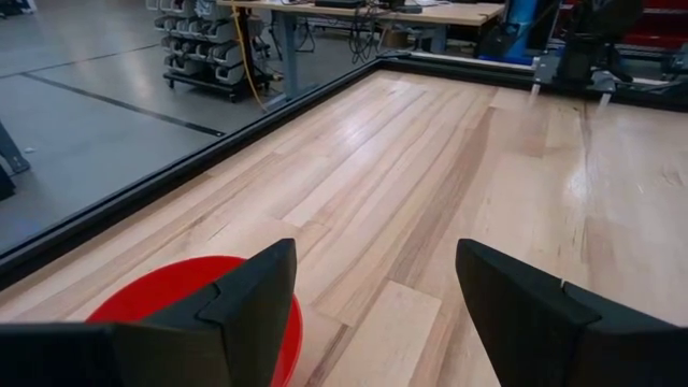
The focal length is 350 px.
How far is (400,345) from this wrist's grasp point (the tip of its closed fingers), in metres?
0.15

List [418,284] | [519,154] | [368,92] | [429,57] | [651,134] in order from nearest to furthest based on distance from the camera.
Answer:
[418,284], [519,154], [651,134], [368,92], [429,57]

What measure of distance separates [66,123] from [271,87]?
1.73m

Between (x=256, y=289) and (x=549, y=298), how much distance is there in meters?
0.06

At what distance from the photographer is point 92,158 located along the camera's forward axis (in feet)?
7.33

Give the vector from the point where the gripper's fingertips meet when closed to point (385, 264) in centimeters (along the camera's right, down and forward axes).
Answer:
(2.2, 3.7, 17.7)

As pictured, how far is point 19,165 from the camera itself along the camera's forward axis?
2.10 metres

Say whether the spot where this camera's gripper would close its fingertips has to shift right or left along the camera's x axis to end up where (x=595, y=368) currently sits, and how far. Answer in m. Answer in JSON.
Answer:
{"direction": "right", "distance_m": 0.030}

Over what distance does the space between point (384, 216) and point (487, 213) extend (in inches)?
4.16

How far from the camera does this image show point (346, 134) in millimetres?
503

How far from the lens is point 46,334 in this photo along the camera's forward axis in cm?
3.5

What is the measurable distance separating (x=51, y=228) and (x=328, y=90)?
467mm

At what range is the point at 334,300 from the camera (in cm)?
25.9

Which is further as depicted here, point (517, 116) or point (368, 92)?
point (368, 92)

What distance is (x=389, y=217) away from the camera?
338 mm

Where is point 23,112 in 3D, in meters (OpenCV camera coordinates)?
(-2.640, -0.689, 2.810)

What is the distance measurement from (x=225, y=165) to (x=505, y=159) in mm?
351

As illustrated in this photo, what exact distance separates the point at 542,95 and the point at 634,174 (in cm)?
28.9

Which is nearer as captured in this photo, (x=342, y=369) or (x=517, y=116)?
(x=342, y=369)

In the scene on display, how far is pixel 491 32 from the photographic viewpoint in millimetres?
2643

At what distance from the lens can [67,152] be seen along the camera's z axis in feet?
7.58

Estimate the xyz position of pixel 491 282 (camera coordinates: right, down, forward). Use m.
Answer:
(0.035, 0.021, 0.085)

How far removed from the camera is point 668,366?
0.143 ft

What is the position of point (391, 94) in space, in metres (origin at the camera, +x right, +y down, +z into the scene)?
(0.086, -0.196, 0.662)

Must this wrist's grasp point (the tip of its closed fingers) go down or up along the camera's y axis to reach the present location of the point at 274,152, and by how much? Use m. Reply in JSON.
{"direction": "up", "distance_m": 0.076}

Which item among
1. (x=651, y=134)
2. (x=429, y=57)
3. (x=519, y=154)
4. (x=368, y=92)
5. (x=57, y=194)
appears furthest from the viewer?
(x=57, y=194)

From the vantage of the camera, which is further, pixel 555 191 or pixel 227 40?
pixel 227 40
